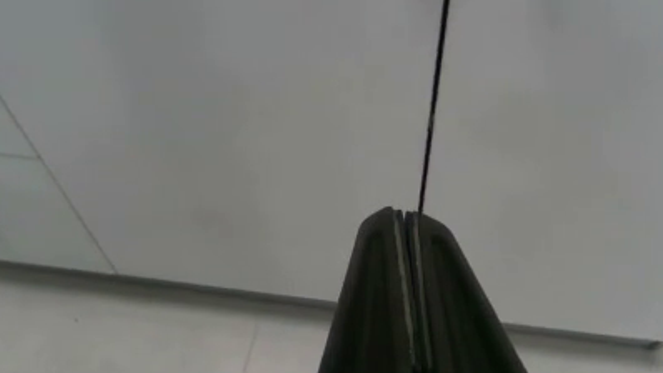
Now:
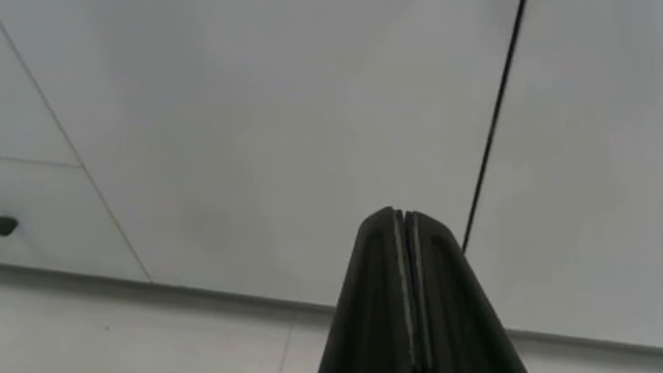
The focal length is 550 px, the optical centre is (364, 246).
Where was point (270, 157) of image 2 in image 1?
[222, 147]
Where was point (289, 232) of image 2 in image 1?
[247, 223]
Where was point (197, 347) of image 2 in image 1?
[164, 339]
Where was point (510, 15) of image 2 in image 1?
[441, 5]
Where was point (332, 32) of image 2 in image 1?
[270, 22]
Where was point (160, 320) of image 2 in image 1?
[129, 313]
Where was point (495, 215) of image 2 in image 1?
[447, 205]
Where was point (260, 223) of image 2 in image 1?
[218, 214]
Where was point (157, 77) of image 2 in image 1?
[104, 67]
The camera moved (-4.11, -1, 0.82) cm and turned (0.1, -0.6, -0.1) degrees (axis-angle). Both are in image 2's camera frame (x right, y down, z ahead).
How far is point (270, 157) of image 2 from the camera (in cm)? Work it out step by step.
In image 1: (222, 147)
Lens distortion: small
Corrected for the turn = (222, 147) rotated by (-0.1, 0.6, 0.1) degrees = (228, 148)
Disparity in x = 228 − 270 = -42 px
Pixels from centre = 228 − 364 = -136 px
Depth = (focal length × move right − pixels from centre × move ahead) ÷ disparity = (550 × (-4.11) − (-136) × 0.82) ÷ (-42) = (-2260.5 − (-111.52)) ÷ (-42) = -2148.98 ÷ (-42) = 51.2 cm
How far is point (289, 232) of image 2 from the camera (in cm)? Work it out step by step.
In image 1: (247, 223)
Lens distortion: small
Corrected for the turn = (247, 223) rotated by (-0.1, 0.6, 0.1) degrees = (253, 224)
Disparity in x = 253 − 289 = -36 px
Pixels from centre = 253 − 364 = -111 px
Depth = (focal length × move right − pixels from centre × move ahead) ÷ disparity = (550 × (-4.11) − (-111) × 0.82) ÷ (-36) = (-2260.5 − (-91.02)) ÷ (-36) = -2169.48 ÷ (-36) = 60.3 cm
